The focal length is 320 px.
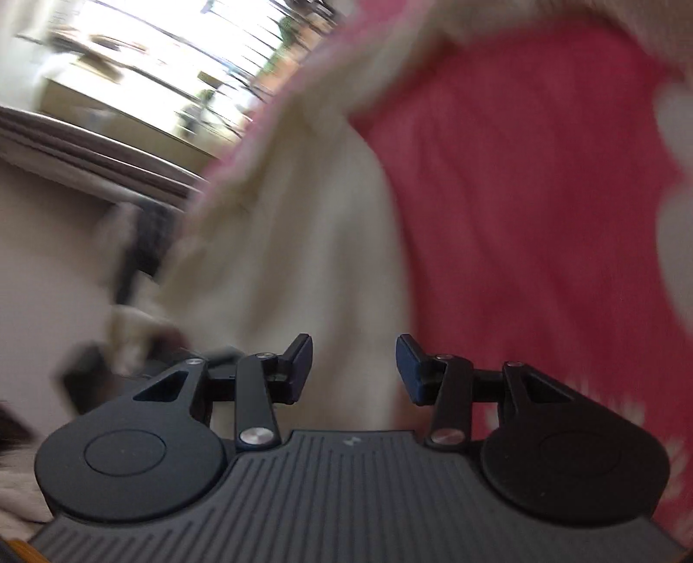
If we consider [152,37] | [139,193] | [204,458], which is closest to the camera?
[204,458]

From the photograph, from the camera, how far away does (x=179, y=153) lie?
1846mm

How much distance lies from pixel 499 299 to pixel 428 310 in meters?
0.05

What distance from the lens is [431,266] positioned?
8.81 inches

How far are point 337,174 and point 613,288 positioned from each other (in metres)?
0.28

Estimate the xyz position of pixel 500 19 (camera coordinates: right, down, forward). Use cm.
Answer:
(13.2, -22.8, 19.9)

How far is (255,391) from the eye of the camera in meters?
0.07

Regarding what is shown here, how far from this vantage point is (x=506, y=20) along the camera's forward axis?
192 mm

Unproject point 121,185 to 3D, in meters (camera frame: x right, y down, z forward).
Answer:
(-1.334, -0.509, 1.461)

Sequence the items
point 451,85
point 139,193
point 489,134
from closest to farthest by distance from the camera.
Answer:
point 489,134 → point 451,85 → point 139,193

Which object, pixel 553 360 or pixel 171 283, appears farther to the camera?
pixel 171 283

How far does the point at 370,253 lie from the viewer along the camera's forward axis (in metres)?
0.27

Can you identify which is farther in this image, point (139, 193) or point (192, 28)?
point (192, 28)

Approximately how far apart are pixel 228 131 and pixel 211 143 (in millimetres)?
208

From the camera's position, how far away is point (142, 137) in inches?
66.07

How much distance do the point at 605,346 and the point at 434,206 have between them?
0.517 ft

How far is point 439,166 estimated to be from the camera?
24.4 centimetres

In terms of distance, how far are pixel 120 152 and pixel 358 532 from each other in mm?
2081

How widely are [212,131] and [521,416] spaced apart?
2633mm

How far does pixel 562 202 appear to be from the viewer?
0.539ft

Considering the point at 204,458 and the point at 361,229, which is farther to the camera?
the point at 361,229

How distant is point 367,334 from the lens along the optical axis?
24.2cm

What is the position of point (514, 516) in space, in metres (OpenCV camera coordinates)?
(0.026, 0.039, 0.037)
